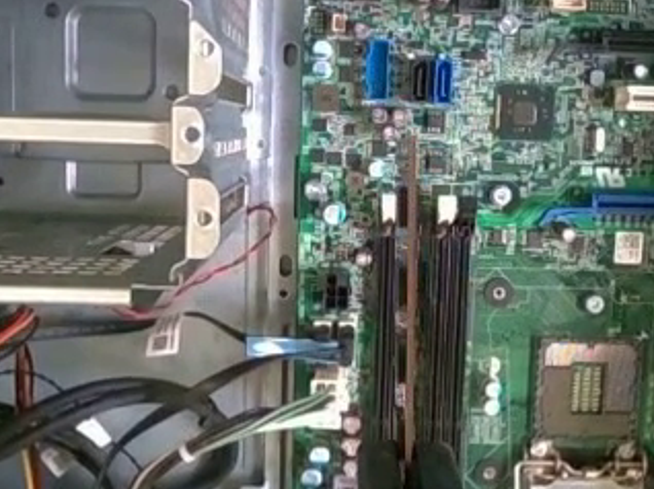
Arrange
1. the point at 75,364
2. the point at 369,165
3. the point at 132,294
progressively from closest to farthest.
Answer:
the point at 132,294 → the point at 369,165 → the point at 75,364

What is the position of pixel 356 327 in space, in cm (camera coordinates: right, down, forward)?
(1.2, 3.2, 31.9)

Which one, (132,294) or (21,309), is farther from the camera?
(21,309)

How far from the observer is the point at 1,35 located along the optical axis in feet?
1.05

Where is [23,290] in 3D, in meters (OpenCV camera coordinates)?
(-0.070, 0.011, 0.189)

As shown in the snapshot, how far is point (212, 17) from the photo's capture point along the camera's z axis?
20.3 centimetres

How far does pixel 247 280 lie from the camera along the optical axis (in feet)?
1.07

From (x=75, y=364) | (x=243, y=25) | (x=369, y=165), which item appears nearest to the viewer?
(x=243, y=25)

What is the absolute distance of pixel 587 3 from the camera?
0.30 meters

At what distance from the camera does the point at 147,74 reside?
32.4cm

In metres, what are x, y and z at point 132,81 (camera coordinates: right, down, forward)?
(-0.078, -0.065, 0.325)

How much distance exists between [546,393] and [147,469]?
156mm

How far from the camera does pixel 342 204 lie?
314 millimetres

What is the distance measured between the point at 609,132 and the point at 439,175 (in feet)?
0.23

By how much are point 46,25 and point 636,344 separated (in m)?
0.27

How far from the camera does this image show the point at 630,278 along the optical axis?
32.0cm

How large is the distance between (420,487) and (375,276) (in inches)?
7.08

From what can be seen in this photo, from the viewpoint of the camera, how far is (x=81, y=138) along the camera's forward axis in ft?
0.58

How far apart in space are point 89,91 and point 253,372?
0.13 m

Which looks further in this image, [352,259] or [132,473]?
[132,473]

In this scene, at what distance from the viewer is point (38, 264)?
221mm

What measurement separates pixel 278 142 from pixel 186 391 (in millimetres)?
101
